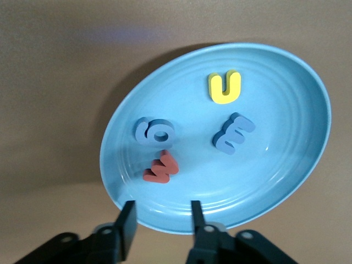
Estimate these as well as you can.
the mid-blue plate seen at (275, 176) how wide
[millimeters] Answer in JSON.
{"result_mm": 186}

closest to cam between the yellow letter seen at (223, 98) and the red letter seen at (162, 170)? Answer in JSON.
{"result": "yellow letter"}

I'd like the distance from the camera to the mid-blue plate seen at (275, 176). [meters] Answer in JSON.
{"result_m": 0.220}

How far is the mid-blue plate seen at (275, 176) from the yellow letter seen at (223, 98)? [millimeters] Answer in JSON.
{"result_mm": 113}

